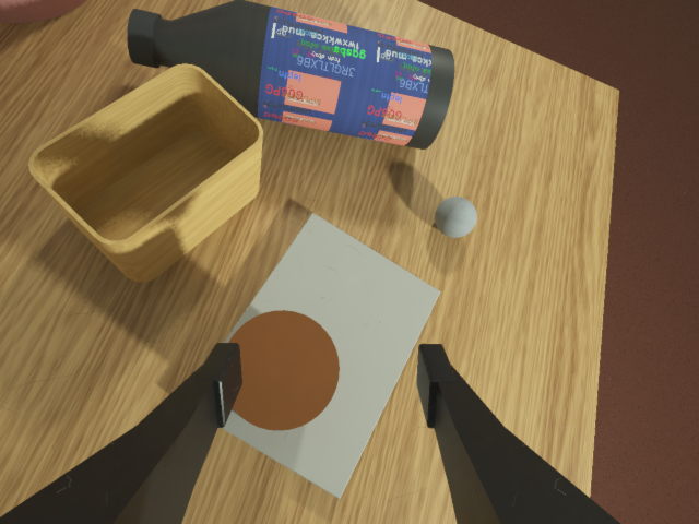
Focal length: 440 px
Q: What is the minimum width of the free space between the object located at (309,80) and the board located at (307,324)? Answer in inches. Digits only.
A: 2.2
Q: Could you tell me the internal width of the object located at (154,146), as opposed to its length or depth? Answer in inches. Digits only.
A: 2.3
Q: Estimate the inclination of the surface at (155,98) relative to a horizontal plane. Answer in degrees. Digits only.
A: 90
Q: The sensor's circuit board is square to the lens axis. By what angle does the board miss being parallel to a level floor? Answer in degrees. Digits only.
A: 23
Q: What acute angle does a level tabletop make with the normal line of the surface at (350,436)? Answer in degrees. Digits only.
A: 90
